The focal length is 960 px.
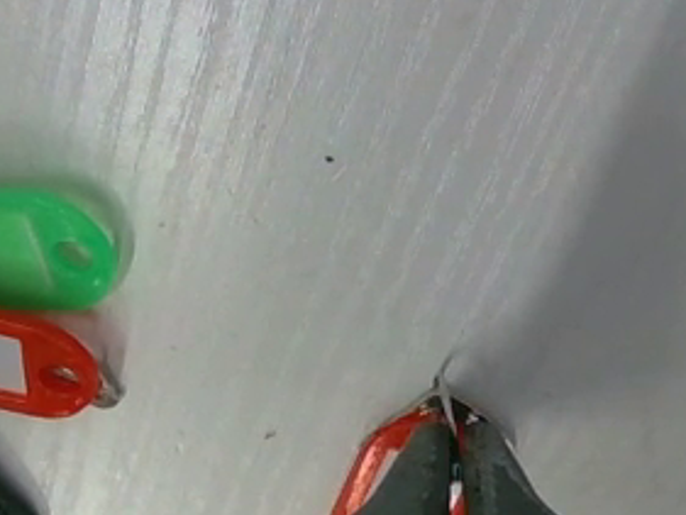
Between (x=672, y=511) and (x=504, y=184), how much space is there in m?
0.064

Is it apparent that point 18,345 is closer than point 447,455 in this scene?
No

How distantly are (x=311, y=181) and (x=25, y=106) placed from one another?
0.142 ft

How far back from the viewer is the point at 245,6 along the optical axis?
0.137 m

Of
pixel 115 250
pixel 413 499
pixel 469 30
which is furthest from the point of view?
pixel 115 250

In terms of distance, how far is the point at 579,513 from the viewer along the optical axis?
157 mm

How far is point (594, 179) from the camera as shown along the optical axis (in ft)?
0.445

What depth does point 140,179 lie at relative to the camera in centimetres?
15.0

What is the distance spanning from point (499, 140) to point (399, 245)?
0.073ft

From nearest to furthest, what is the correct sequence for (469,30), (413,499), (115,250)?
(413,499), (469,30), (115,250)

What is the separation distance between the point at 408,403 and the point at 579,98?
5.6 cm

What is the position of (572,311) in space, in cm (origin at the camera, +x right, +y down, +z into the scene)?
(3.5, 0.8, 14.4)

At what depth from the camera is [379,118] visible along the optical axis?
139 mm

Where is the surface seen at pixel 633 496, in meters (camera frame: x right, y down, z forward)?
(0.049, 0.040, 0.154)

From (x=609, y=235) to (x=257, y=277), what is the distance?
0.179 ft

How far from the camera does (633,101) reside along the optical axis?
131mm

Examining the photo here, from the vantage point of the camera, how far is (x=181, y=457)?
0.168m

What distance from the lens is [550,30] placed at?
130mm

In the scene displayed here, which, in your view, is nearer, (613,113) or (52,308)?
(613,113)

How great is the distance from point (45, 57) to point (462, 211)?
0.064m

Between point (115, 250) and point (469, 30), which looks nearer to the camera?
point (469, 30)

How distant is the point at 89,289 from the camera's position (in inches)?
6.14

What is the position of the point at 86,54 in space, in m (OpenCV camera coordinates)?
(-0.036, -0.029, 0.144)
